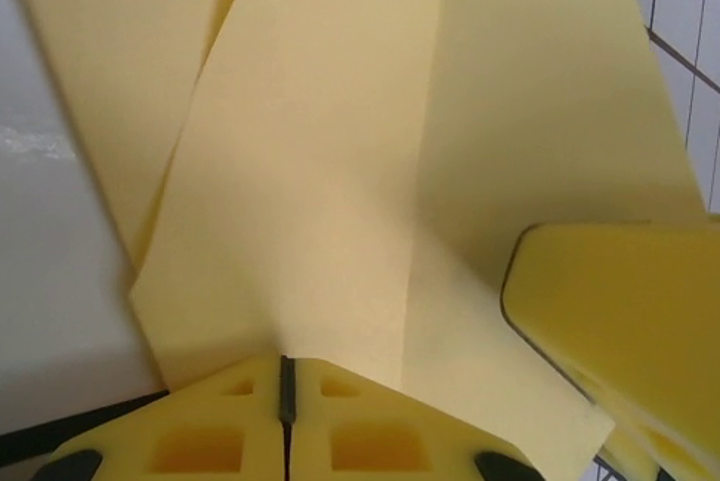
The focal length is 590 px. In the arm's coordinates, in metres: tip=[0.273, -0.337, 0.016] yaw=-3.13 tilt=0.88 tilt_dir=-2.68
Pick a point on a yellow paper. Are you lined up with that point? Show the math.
Yellow paper: pixel (280, 252)
Where the gripper would land if it went straight down: (258, 373)
Gap right in the image ~ -0.002 m
Gap up in the image ~ 0.022 m
Image right, in the arm's axes = (cos(yaw), sin(yaw)) = (cos(-3.13), sin(-3.13)) = (-1.000, -0.012)
Image up, in the arm's axes = (-sin(yaw), cos(yaw)) = (0.012, -1.000)
Move = gap right * image right + gap up * image up = -0.002 * (-1.000, -0.012) + 0.022 * (0.012, -1.000) = (0.002, -0.022) m
New position = tip + move = (0.273, -0.337) + (0.002, -0.022) = (0.275, -0.359) m
Distance to move = sqrt(0.002**2 + (-0.022)**2) = 0.022 m
Lined up (within 0.02 m)? 0.022 >= 0.02, so no
